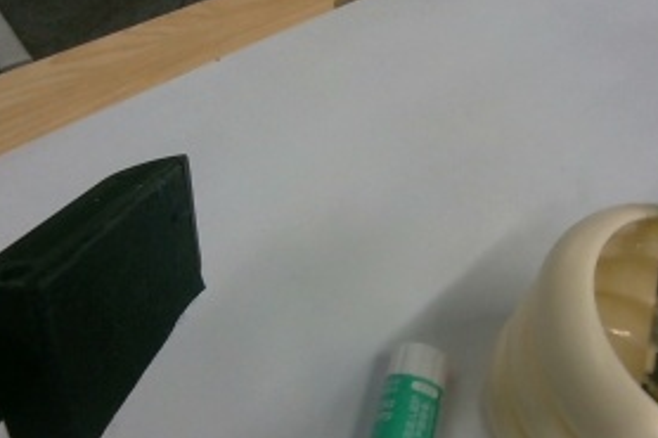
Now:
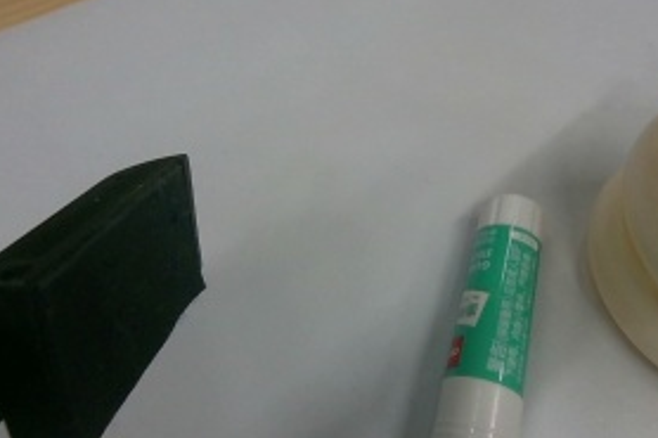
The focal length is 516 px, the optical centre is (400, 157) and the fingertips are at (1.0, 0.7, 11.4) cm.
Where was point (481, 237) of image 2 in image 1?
[387, 386]
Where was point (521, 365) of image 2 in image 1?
out of view
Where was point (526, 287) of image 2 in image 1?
[423, 437]
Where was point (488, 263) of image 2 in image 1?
[390, 414]
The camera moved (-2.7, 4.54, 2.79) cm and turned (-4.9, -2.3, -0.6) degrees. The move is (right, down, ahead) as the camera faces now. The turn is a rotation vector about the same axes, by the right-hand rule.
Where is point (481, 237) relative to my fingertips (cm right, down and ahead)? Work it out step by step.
Same point in image 1: (387, 386)
Lens distortion: small
Without the rotation = (387, 386) rotated by (4.9, 2.3, 0.6) degrees = (406, 335)
Disparity in y = 335 - 237 = 98 px
Pixels from centre = 335 - 157 = 178 px
Depth = (focal length * move down - pixels from centre * move ahead) / disparity = (516 * 4.54 - 178 * 2.79) / 98 = (2342.64 - 496.62) / 98 = 1846.02 / 98 = 18.8 cm
Right of the camera = (x - centre x) * depth / focal length = (481 - 400) * 18.8 / 516 = 3.0 cm
Down from the camera = (y - centre y) * depth / focal length = (237 - 157) * 18.8 / 516 = 2.9 cm
Offset = (right, down, depth) - fingertips = (3.0, 2.9, 18.8) - (1.0, 0.7, 11.4) = (2.0, 2.2, 7.4) cm
Between the fingers? no
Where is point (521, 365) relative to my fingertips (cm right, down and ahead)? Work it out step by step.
Same point in image 1: out of view, so can't triangulate
Depth ~ 16.1 cm
Right of the camera = (x - centre x) * depth / focal length = (521 - 400) * 16.1 / 516 = 3.8 cm
Down from the camera = (y - centre y) * depth / focal length = (365 - 157) * 16.1 / 516 = 6.5 cm
Offset = (right, down, depth) - fingertips = (3.8, 6.5, 16.1) - (1.0, 0.7, 11.4) = (2.8, 5.8, 4.7) cm
Between the fingers? no
